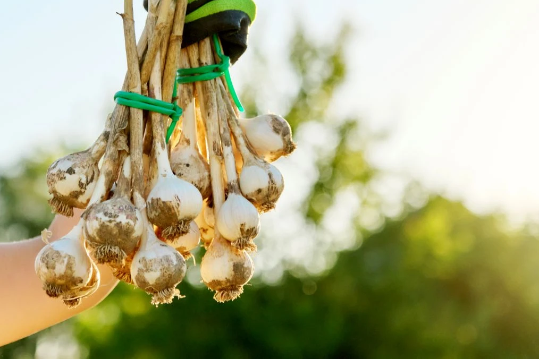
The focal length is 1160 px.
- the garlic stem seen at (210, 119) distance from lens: 1134 mm
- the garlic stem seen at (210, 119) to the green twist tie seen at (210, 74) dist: 45 mm
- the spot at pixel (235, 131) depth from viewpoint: 1138 mm
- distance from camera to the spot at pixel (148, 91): 1108 mm
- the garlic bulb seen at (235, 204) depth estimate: 1070 mm
